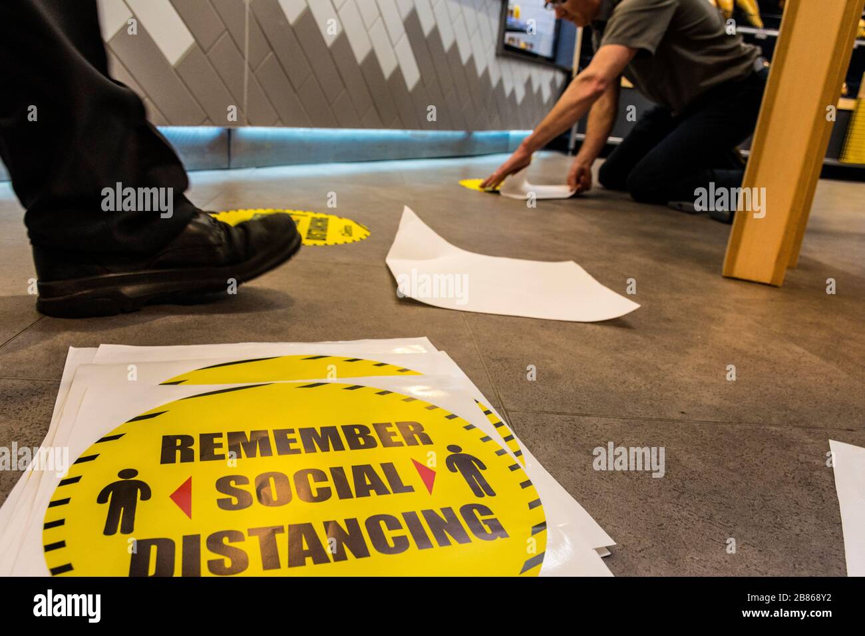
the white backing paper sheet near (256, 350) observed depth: 77 cm
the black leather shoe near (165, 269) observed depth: 85 cm
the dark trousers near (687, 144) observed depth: 180 cm
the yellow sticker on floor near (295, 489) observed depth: 59 cm
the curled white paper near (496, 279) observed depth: 105 cm
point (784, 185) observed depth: 109 cm
